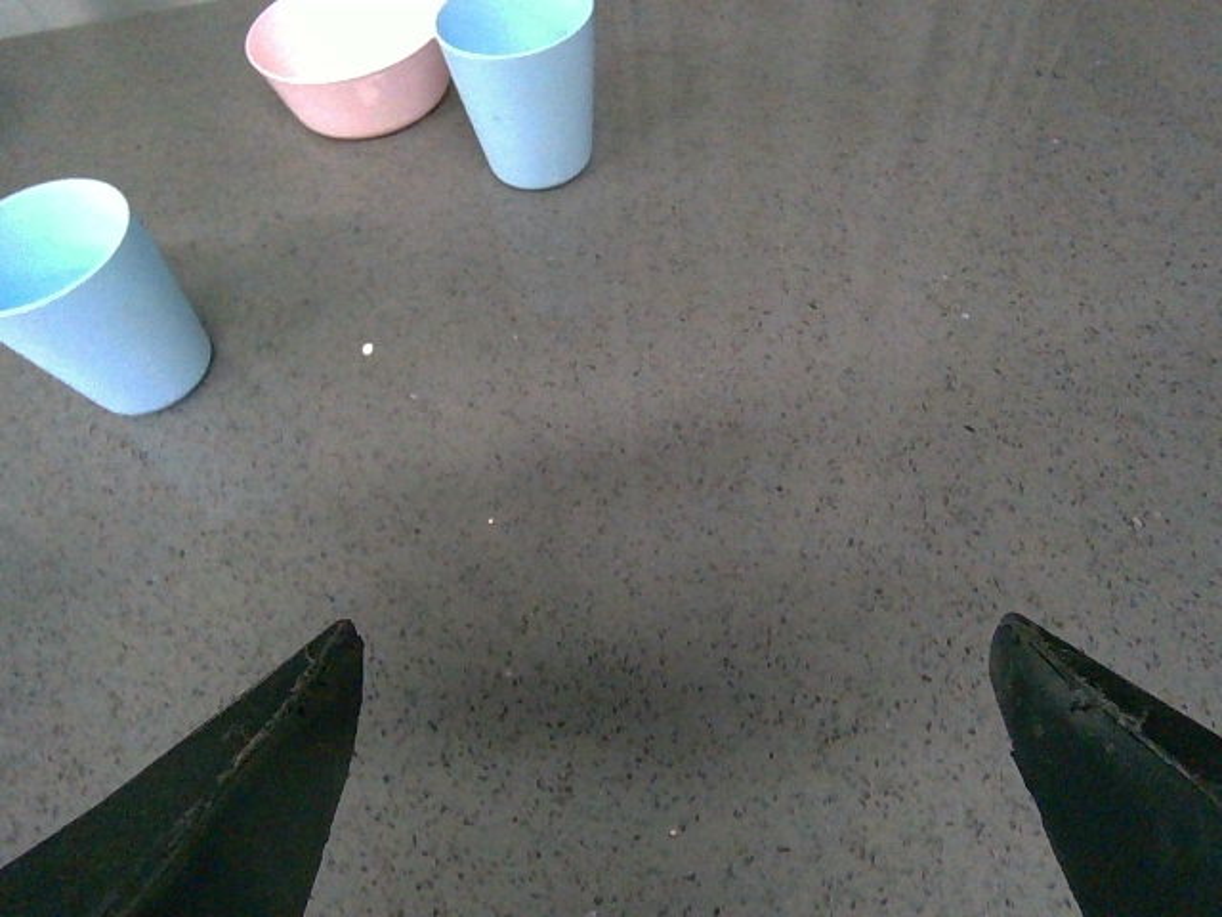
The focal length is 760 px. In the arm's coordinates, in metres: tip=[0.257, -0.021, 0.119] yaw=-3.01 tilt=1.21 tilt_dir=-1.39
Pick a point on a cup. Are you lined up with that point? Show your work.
Cup: at (520, 56)
Where the gripper would land, going straight down: (697, 888)
Error right in the picture ≈ -0.058 m
Error up in the picture ≈ 0.309 m
Picture right, in the arm's axes = (cos(yaw), sin(yaw)) = (cos(-3.01), sin(-3.01)) = (-0.991, -0.131)
Picture up, in the arm's axes = (-sin(yaw), cos(yaw)) = (0.131, -0.991)
Move = error right × picture right + error up × picture up = -0.058 × (-0.991, -0.131) + 0.309 × (0.131, -0.991) = (0.098, -0.299) m
New position = tip + move = (0.257, -0.021) + (0.098, -0.299) = (0.355, -0.320) m
Length of the move = √(0.098² + (-0.299)²) = 0.315 m
Lined up (within 0.02 m)? 0.315 ≥ 0.02, so no
